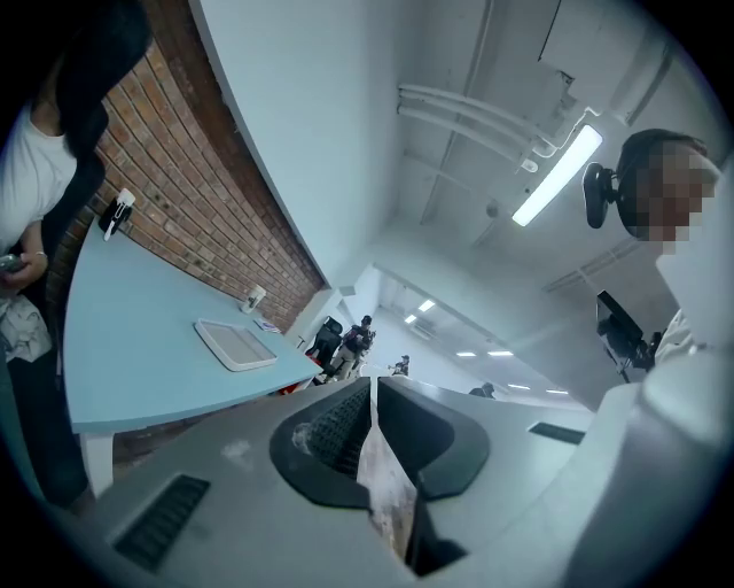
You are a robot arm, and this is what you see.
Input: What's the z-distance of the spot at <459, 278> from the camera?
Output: approx. 96.5 inches
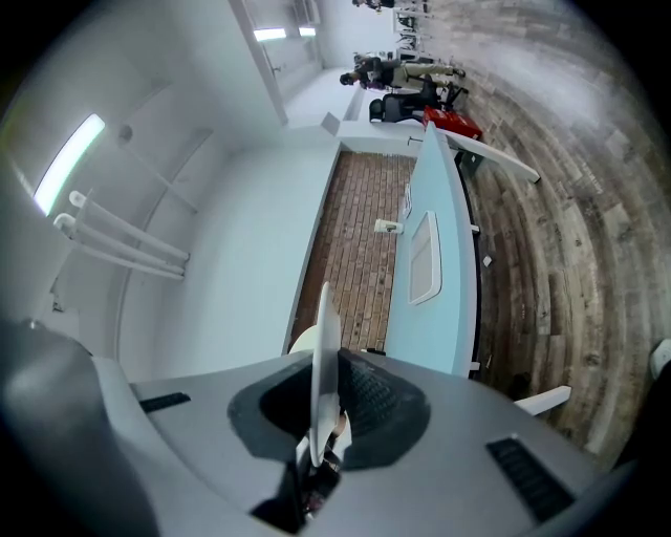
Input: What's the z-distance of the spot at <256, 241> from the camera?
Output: approx. 49.2 inches
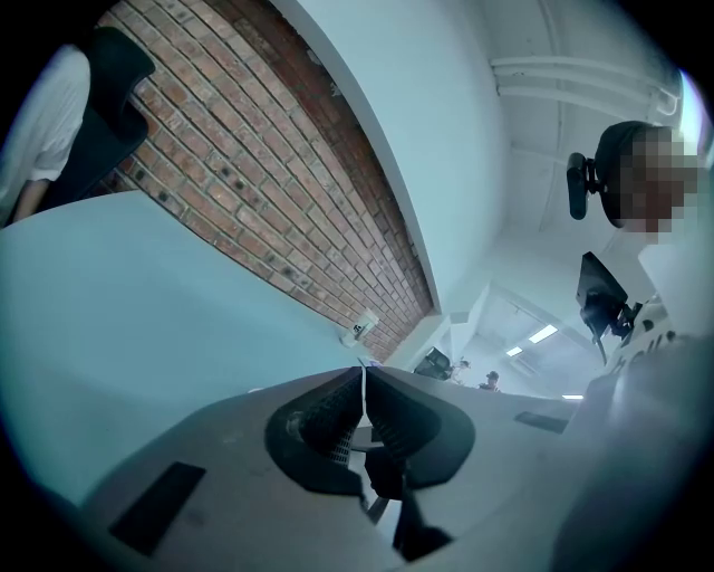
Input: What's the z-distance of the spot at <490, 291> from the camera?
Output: approx. 74.6 inches
